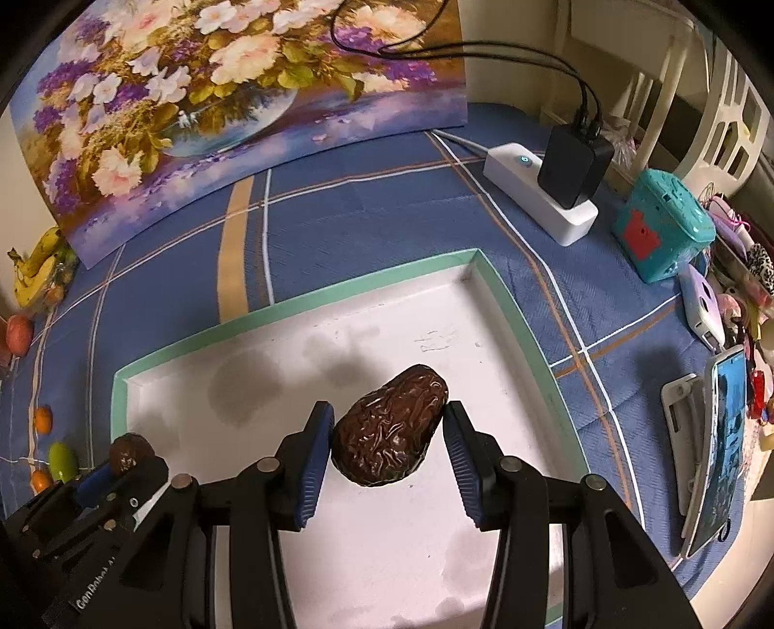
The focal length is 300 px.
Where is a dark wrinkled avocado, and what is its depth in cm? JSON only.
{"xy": [382, 438], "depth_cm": 9.5}
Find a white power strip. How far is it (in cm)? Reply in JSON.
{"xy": [512, 167], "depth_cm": 22.2}
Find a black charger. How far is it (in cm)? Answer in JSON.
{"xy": [579, 156], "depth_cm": 15.0}
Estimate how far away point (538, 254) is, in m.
0.21
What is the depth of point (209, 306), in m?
0.21
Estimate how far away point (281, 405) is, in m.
0.17
